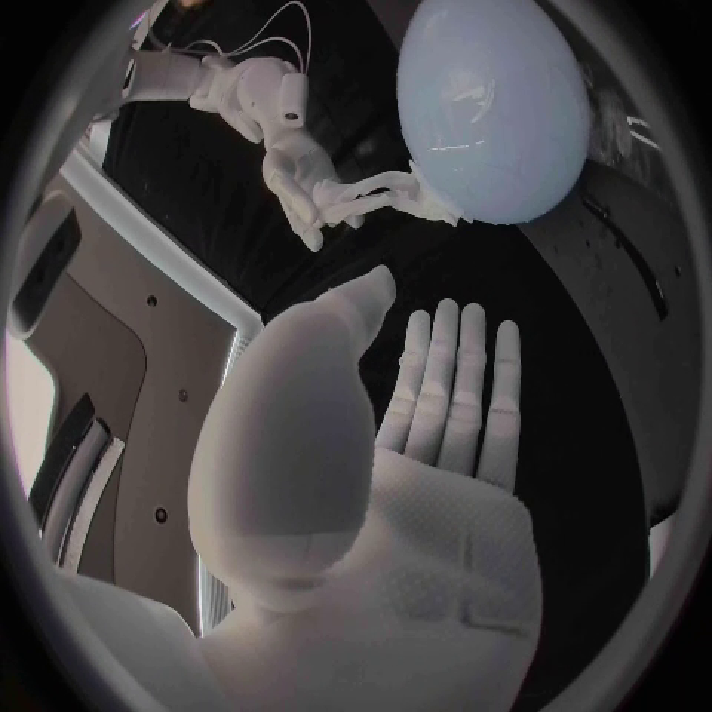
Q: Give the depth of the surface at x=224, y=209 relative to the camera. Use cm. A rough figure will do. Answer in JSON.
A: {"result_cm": 101}
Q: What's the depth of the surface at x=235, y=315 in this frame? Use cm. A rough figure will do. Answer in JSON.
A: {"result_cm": 142}
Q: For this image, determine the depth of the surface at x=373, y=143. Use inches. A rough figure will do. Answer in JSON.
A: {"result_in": 34}
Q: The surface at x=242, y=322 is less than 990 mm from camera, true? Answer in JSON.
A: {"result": false}
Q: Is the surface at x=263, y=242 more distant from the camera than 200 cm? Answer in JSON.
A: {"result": false}
